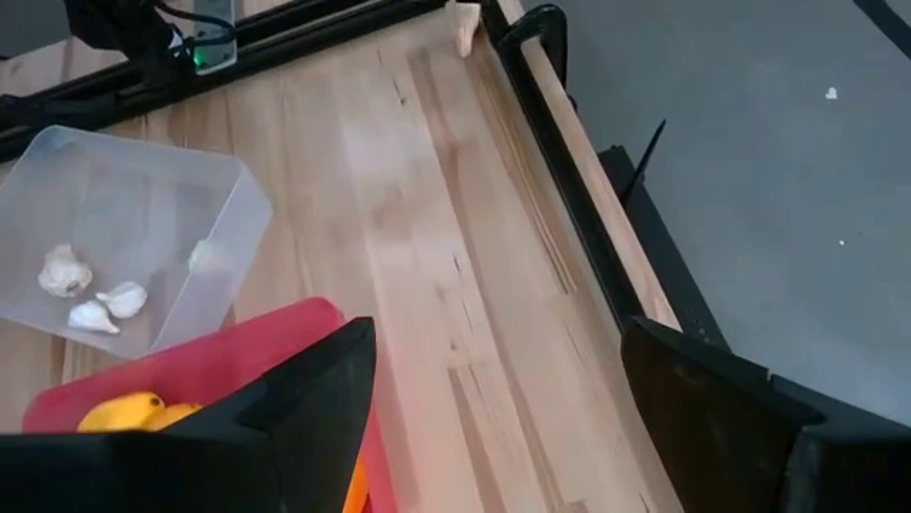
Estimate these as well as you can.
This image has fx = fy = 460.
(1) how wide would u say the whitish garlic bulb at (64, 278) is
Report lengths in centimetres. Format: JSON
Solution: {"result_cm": 4.3}
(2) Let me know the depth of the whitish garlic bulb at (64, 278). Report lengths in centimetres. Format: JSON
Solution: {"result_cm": 46.2}
